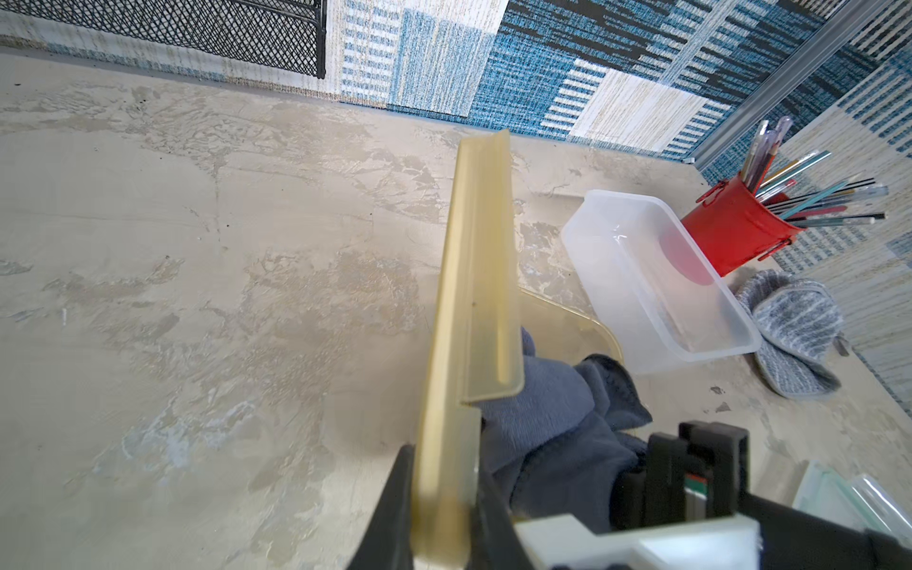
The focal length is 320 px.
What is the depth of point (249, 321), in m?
0.24
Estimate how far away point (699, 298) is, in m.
0.38
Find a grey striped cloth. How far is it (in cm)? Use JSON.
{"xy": [790, 303], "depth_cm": 43.0}
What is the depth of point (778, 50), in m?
0.55
